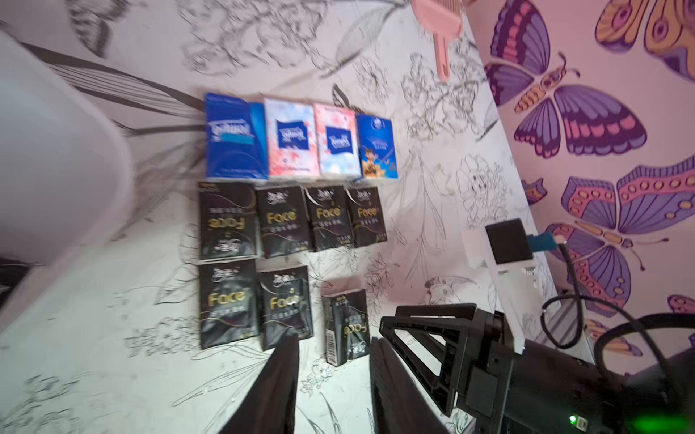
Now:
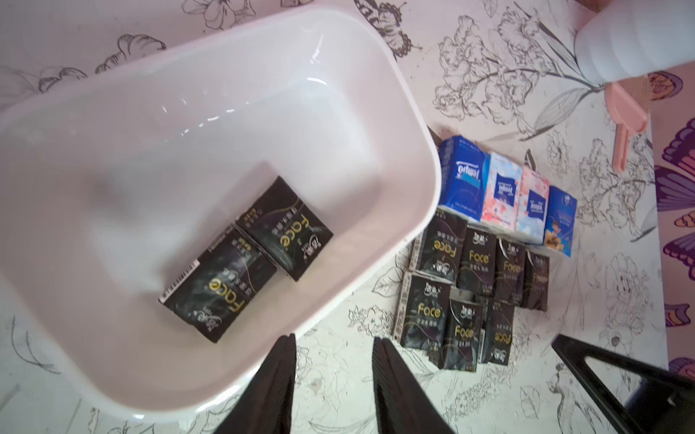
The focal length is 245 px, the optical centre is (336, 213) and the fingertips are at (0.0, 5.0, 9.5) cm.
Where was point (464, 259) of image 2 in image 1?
[264, 224]
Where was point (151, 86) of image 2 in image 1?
out of view
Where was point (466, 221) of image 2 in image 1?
[251, 184]
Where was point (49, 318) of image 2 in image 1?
out of view
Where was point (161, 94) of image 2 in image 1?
out of view
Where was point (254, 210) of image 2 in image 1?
out of view
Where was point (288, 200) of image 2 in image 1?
out of view
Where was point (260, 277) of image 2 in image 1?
out of view
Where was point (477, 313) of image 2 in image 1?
[299, 275]
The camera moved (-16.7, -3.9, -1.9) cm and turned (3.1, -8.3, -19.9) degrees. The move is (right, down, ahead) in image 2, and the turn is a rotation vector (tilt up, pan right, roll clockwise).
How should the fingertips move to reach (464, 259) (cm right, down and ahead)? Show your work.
Same point in image 1: (264, 224)
Lens distortion: small
Corrected for the turn = (264, 224) rotated by (-3.1, 8.3, 19.9) degrees = (299, 218)
Parallax in x = 299 - 464 = -165 px
Pixels from centre = 299 - 336 = -37 px
Depth = (focal length · move right - pixels from centre · move ahead) / parallax = (245 · (-16.7) - (-37) · (-1.9)) / (-165) = (-4091.5 - 70.3) / (-165) = -4161.8 / (-165) = 25.2 cm
Right of the camera ≈ 13.2 cm
Down from the camera ≈ 4.5 cm
From the fingertips = (right, down, depth) - fingertips = (13.2, 4.5, 25.2) - (0.0, 5.0, 9.5) = (13.2, -0.5, 15.7) cm
Between the fingers? no
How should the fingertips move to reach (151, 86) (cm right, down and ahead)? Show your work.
Same point in image 1: out of view, so can't triangulate
Depth ≈ 13.4 cm
Right of the camera ≈ -10.1 cm
Down from the camera ≈ -6.5 cm
From the fingertips = (right, down, depth) - fingertips = (-10.1, -6.5, 13.4) - (0.0, 5.0, 9.5) = (-10.1, -11.5, 3.9) cm
Between the fingers? no
